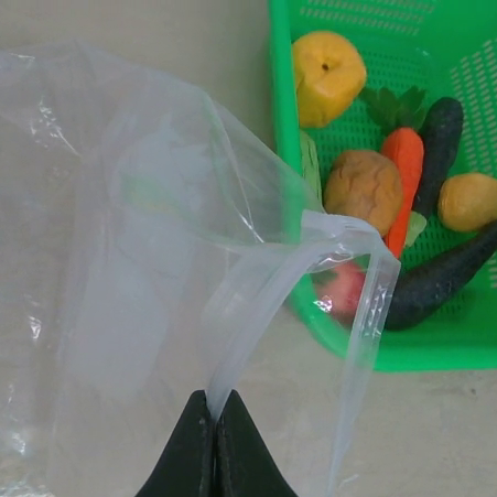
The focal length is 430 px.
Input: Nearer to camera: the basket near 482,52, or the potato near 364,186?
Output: Pretty sure it's the potato.
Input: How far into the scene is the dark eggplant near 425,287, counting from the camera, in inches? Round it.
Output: The dark eggplant near 425,287 sits about 13 inches away.
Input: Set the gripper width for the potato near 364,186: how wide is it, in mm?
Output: Somewhere near 61 millimetres.
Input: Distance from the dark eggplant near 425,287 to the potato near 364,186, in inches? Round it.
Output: ~4 inches
